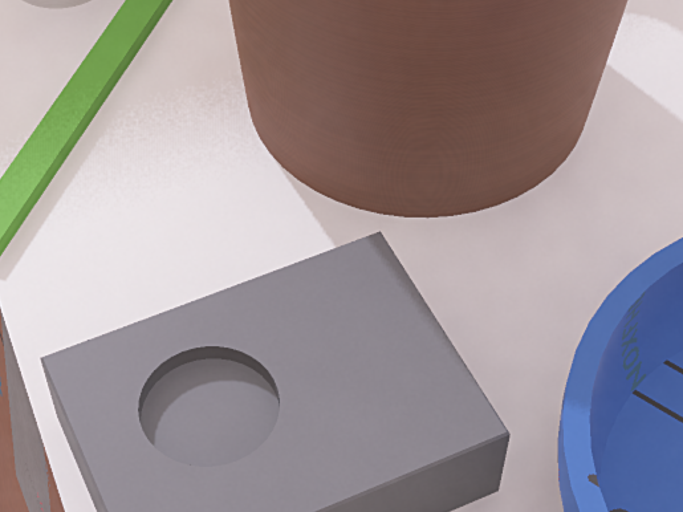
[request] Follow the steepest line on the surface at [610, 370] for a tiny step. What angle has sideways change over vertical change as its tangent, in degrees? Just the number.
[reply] 12
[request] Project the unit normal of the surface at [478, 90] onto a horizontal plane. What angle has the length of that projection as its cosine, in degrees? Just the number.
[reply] 4
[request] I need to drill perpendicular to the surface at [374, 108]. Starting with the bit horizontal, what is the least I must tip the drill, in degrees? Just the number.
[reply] 4
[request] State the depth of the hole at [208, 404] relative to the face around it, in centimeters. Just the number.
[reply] 0.4
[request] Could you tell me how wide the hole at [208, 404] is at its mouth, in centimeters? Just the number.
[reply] 2.6
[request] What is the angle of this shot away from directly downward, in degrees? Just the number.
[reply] 38
